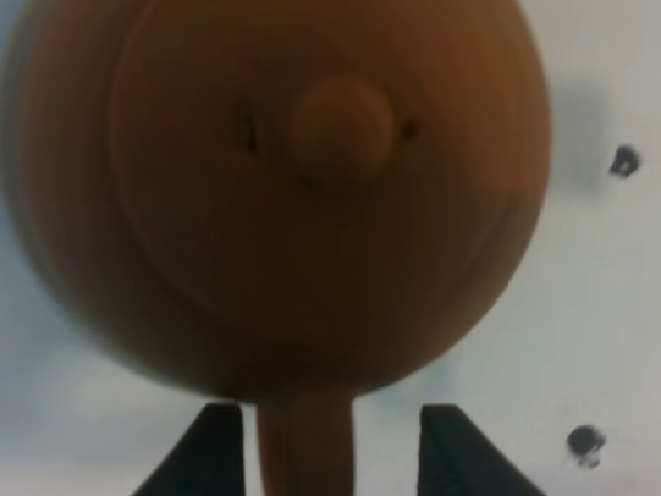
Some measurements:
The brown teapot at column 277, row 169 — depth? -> I'd say 10.7 cm.
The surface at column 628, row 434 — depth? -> I'd say 19.0 cm.
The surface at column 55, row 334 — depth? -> I'd say 15.7 cm.
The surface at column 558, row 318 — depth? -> I'd say 18.2 cm.
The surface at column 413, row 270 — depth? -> I'd say 11.4 cm.
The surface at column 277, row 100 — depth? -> I'd say 10.6 cm.
